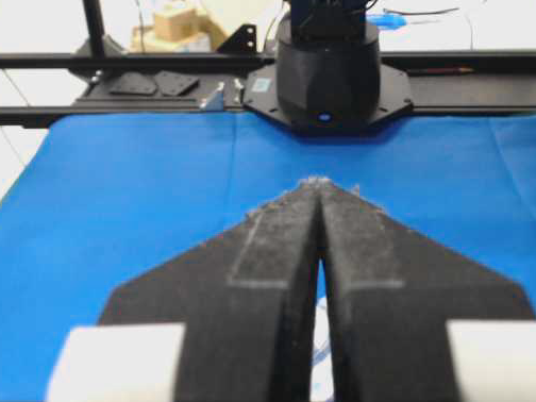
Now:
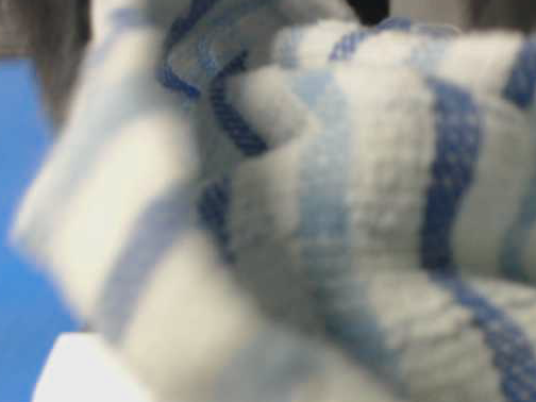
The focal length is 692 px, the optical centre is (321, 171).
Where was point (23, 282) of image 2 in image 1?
[126, 220]
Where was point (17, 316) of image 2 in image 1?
[123, 236]
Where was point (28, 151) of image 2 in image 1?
[125, 159]
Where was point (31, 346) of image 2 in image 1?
[133, 249]
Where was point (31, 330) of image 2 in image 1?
[133, 242]
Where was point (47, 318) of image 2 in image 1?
[143, 237]
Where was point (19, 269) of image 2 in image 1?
[123, 214]
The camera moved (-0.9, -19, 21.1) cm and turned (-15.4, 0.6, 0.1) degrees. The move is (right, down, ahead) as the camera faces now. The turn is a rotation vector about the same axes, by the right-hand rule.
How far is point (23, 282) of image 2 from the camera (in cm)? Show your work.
In image 1: (126, 220)
Lens distortion: small
With the camera's turn undone = (126, 220) rotated by (15.4, -0.6, -0.1) degrees = (115, 32)
Shift in y = 32 - 282 = -250 px
Pixels from centre = 32 - 171 = -139 px
Depth = (focal length * move down - pixels from centre * move ahead) / shift = (692 * (-19) - (-139) * 21.1) / (-250) = (-13148 - (-2932.9)) / (-250) = -10215.1 / (-250) = 40.9 cm
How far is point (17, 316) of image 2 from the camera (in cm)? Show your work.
In image 1: (123, 236)
Lens distortion: small
With the camera's turn undone = (123, 236) rotated by (15.4, -0.6, -0.1) degrees = (113, 49)
Shift in y = 49 - 316 = -267 px
Pixels from centre = 49 - 171 = -122 px
Depth = (focal length * move down - pixels from centre * move ahead) / shift = (692 * (-19) - (-122) * 21.1) / (-267) = (-13148 - (-2574.2)) / (-267) = -10573.8 / (-267) = 39.6 cm
